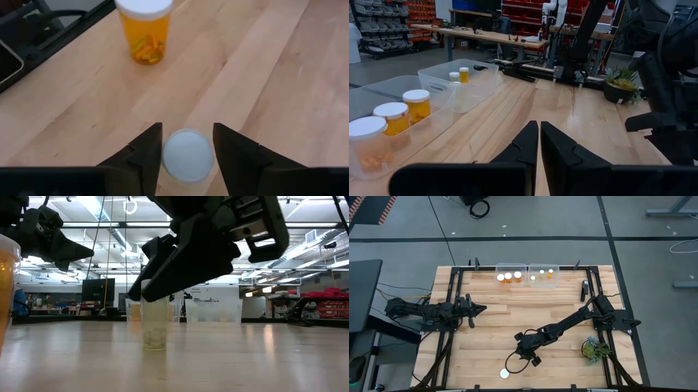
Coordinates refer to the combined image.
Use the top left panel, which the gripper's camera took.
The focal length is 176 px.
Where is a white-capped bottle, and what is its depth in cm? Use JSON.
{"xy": [188, 155], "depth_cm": 8.8}
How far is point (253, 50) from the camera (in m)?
0.203
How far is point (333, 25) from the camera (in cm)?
23.3
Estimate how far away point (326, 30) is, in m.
0.228
